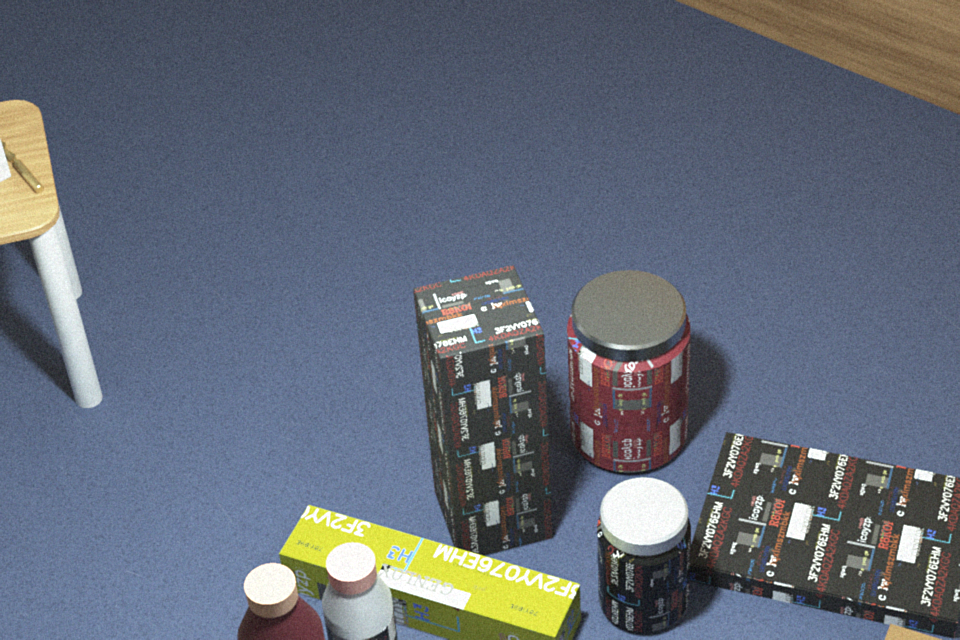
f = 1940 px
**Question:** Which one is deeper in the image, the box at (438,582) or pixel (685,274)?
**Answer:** pixel (685,274)

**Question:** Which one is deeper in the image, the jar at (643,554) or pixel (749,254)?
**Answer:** pixel (749,254)

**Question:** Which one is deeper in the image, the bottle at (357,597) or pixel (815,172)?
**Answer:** pixel (815,172)

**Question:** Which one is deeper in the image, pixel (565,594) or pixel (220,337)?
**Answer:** pixel (220,337)

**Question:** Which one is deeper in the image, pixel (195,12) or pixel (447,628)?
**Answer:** pixel (195,12)

